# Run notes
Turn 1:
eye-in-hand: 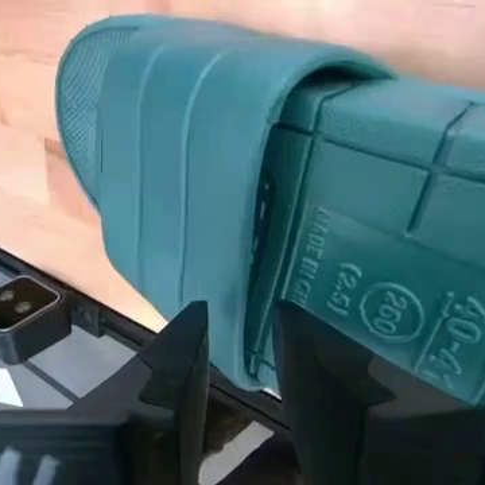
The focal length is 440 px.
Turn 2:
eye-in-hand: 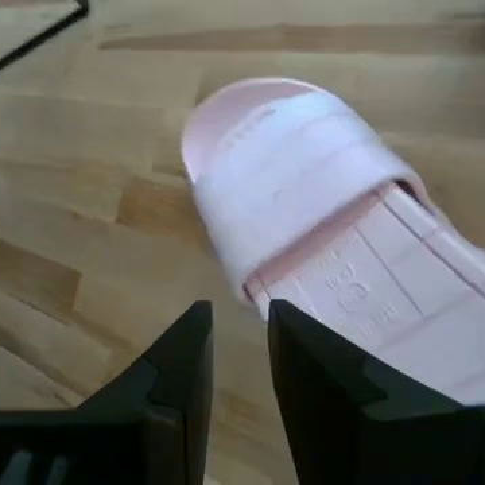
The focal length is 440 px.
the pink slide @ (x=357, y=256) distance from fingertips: 0.097m
